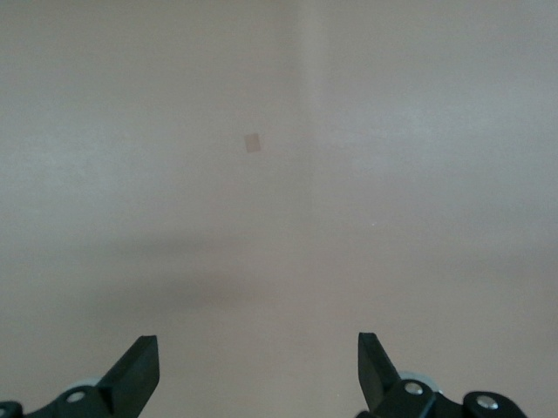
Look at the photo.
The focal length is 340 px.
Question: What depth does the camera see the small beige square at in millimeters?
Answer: 555

